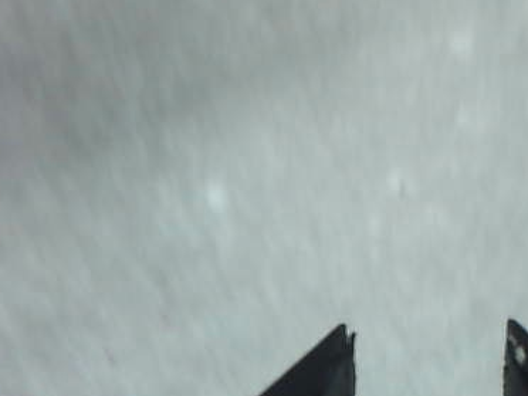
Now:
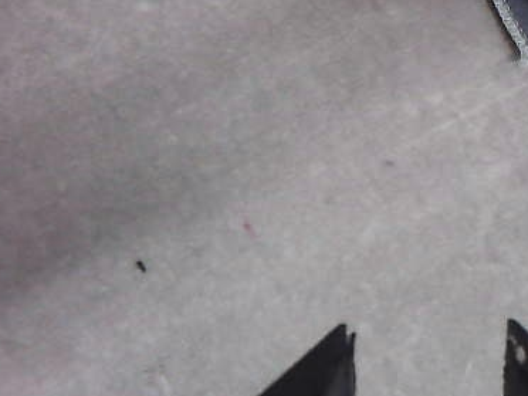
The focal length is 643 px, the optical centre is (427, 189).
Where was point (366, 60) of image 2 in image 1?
out of view
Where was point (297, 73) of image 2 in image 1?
[512, 279]
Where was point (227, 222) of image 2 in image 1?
out of view
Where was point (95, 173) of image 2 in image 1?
hidden
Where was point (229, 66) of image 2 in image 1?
[452, 276]
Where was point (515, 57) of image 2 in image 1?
out of view
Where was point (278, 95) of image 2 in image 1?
[495, 301]
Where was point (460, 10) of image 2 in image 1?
out of view
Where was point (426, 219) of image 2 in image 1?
out of view
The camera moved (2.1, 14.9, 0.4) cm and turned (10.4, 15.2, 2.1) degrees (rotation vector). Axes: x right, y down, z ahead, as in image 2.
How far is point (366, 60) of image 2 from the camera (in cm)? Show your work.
Match in image 1: out of view, so can't triangulate
Estimated depth ≈ 30.0 cm
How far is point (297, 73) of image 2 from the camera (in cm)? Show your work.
Match in image 1: (512, 279)
Lens distortion: small
Corrected for the turn = (512, 279) rotated by (-10.4, -15.2, -2.1) degrees = (346, 403)
Shift in y = 403 − 73 = 330 px
Pixels from centre = 403 − 189 = 214 px
Depth = (focal length × move down − pixels from centre × move ahead) ÷ shift = (643 × 14.9 − 214 × 0.4) ÷ 330 = (9580.7 − 85.6) ÷ 330 = 9495.1 ÷ 330 = 28.8 cm
